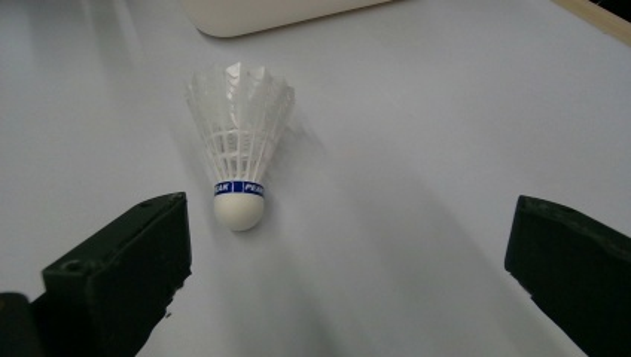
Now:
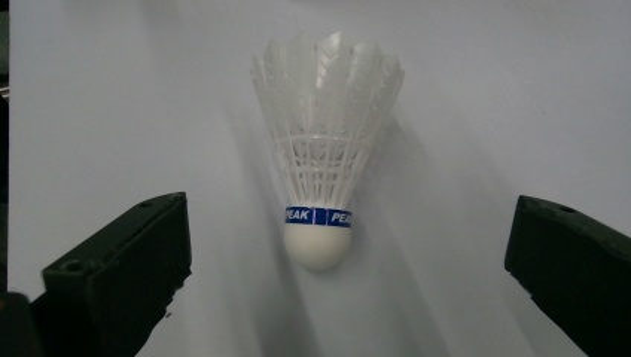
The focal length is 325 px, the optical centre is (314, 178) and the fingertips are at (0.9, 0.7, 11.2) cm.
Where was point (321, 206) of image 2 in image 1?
[238, 179]
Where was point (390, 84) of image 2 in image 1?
[280, 95]
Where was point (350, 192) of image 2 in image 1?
[261, 171]
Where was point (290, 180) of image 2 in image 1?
[216, 166]
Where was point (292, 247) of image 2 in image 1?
[219, 211]
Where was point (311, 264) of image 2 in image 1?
[234, 223]
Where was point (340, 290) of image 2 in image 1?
[261, 247]
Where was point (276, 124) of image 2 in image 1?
[203, 127]
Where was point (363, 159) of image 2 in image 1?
[268, 147]
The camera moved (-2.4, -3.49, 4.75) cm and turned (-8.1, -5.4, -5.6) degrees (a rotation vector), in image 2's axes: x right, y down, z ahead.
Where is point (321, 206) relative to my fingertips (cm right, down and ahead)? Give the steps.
In image 1: (238, 179)
Lens distortion: small
With the camera's turn undone = (238, 179) rotated by (8.1, 5.4, 5.6) degrees = (272, 127)
Disparity in y = 127 - 206 = -79 px
Pixels from centre = 127 - 178 = -51 px
Depth = (focal length * move down - pixels from centre * move ahead) / disparity = (325 * (-3.49) - (-51) * 4.75) / (-79) = (-1134.25 - (-242.25)) / (-79) = -892 / (-79) = 11.3 cm
Right of the camera = (x - centre x) * depth / focal length = (321 - 314) * 11.3 / 325 = 0.2 cm
Down from the camera = (y - centre y) * depth / focal length = (206 - 178) * 11.3 / 325 = 1.0 cm
From the fingertips = (right, down, depth) - fingertips = (0.2, 1.0, 11.3) - (0.9, 0.7, 11.2) = (-0.7, 0.3, 0.1) cm
Between the fingers? yes
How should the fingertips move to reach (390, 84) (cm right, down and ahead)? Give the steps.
In image 1: (280, 95)
Lens distortion: small
With the camera's turn undone = (280, 95) rotated by (8.1, 5.4, 5.6) degrees = (321, 43)
Disparity in x = 321 - 390 = -69 px
Pixels from centre = 321 - 314 = 7 px
Depth = (focal length * move right - pixels from centre * move ahead) / disparity = (325 * (-2.4) - 7 * 4.75) / (-69) = (-780 - 33.25) / (-69) = -813.25 / (-69) = 11.8 cm
Right of the camera = (x - centre x) * depth / focal length = (390 - 314) * 11.8 / 325 = 2.8 cm
Down from the camera = (y - centre y) * depth / focal length = (84 - 178) * 11.8 / 325 = -3.4 cm
From the fingertips = (right, down, depth) - fingertips = (2.8, -3.4, 11.8) - (0.9, 0.7, 11.2) = (1.9, -4.1, 0.6) cm
Between the fingers? no
